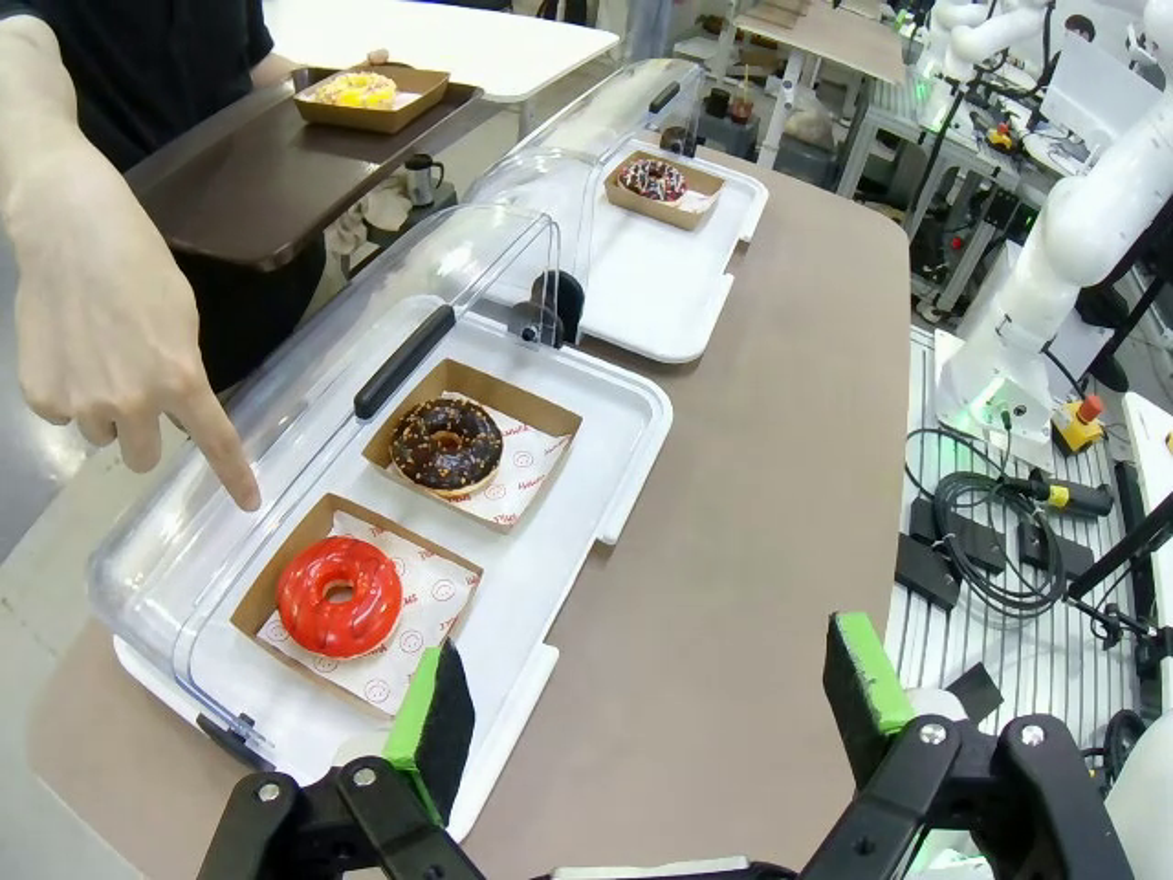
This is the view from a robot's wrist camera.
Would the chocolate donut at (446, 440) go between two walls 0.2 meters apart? Yep
